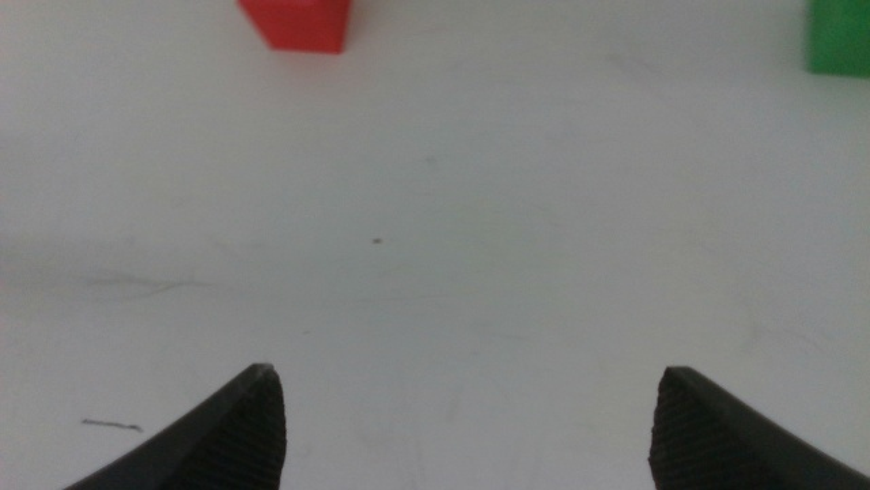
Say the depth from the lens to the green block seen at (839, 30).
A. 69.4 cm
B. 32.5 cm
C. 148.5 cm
B.
